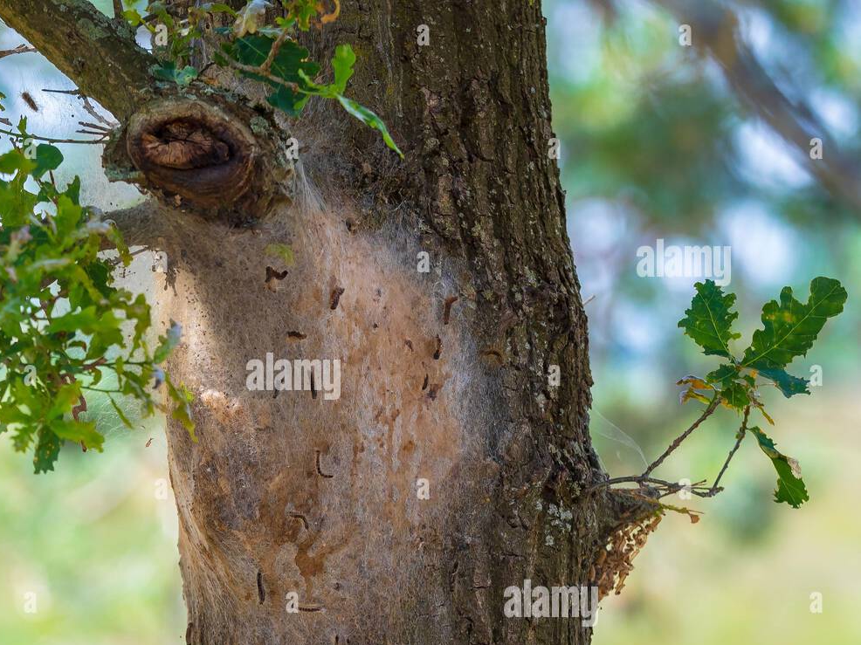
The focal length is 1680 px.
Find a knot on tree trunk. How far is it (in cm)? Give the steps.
Location: (212, 155)
Edge pixels: (126, 126), (289, 185)
Apparent span = sqrt((289 - 126)^2 + (185 - 126)^2) = 173 px
True span ≈ 14.1 cm
Distance = focal length * true span / apparent span = 1680 * 14.1 / 173 = 136.9 cm
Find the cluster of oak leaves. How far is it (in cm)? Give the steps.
Location: (759, 360)
Edge pixels: (763, 305), (777, 501)
Apparent span = sqrt((777 - 763)^2 + (501 - 305)^2) = 196 px
True span ≈ 18.3 cm
Distance = focal length * true span / apparent span = 1680 * 18.3 / 196 = 156.9 cm
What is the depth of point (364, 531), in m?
1.523
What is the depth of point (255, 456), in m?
1.495
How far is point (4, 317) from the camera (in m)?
1.233
